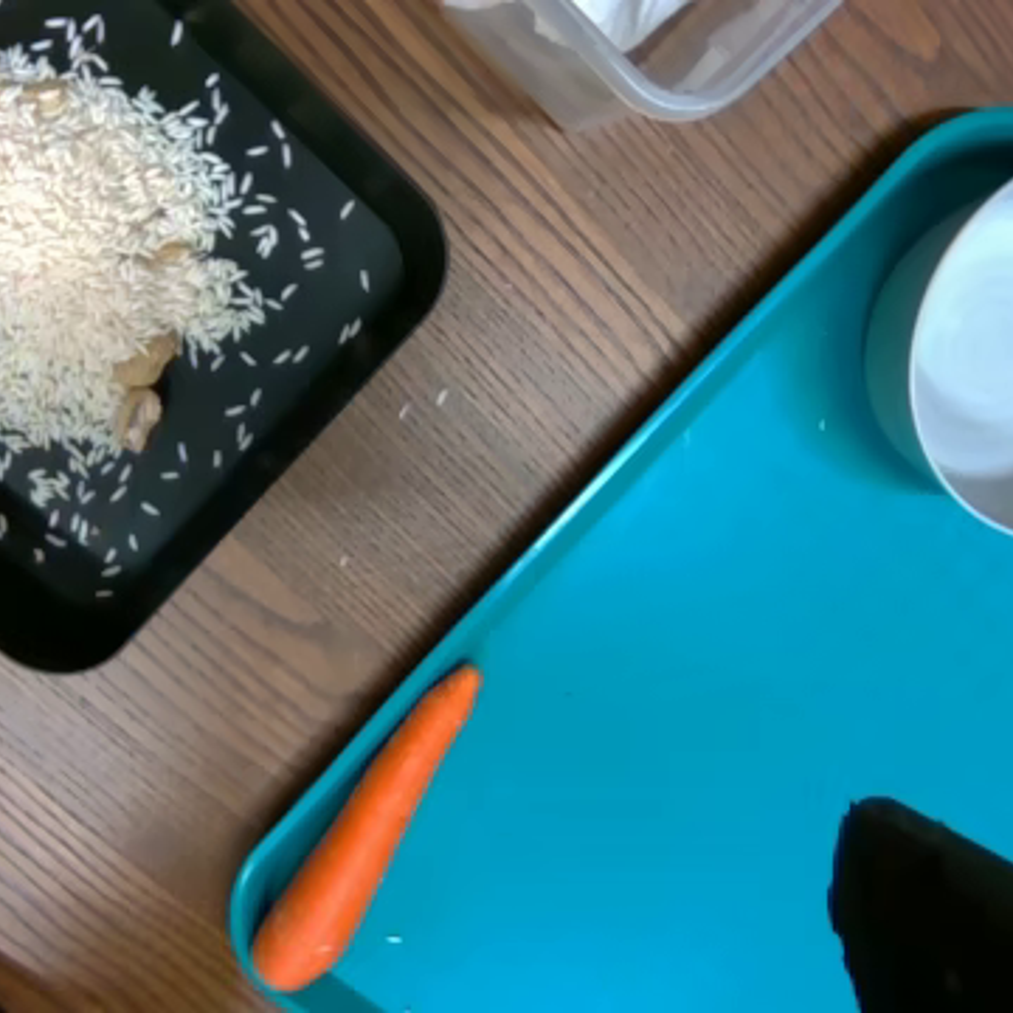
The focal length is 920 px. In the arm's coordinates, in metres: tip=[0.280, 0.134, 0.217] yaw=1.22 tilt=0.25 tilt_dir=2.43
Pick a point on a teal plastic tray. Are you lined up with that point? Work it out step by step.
Teal plastic tray: at (766, 642)
Spot straight below the gripper: (340, 463)
Error right in the image: about 0.158 m
Error up in the image: about -0.068 m
Image right, in the arm's axes = (cos(yaw), sin(yaw)) = (cos(1.22), sin(1.22)) = (0.344, 0.939)
Image up, in the arm's axes = (-sin(yaw), cos(yaw)) = (-0.939, 0.344)
Move = error right * image right + error up * image up = 0.158 * (0.344, 0.939) + (-0.068) * (-0.939, 0.344) = (0.118, 0.125) m
Goal = tip + move = (0.280, 0.134) + (0.118, 0.125) = (0.398, 0.259) m
Length of the move = sqrt(0.118^2 + 0.125^2) = 0.172 m
Lined up (within 0.02 m)? 0.172 >= 0.02, so no
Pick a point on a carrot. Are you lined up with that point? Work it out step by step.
Carrot: at (308, 927)
Spot straight below the gripper: (340, 463)
Error right in the image: about -0.013 m
Error up in the image: about -0.160 m
Image right, in the arm's axes = (cos(yaw), sin(yaw)) = (cos(1.22), sin(1.22)) = (0.344, 0.939)
Image up, in the arm's axes = (-sin(yaw), cos(yaw)) = (-0.939, 0.344)
Move = error right * image right + error up * image up = -0.013 * (0.344, 0.939) + (-0.160) * (-0.939, 0.344) = (0.146, -0.067) m
Goal = tip + move = (0.280, 0.134) + (0.146, -0.067) = (0.426, 0.067) m
Length of the move = sqrt(0.146^2 + (-0.067)^2) = 0.161 m
Lined up (within 0.02 m)? 0.161 >= 0.02, so no
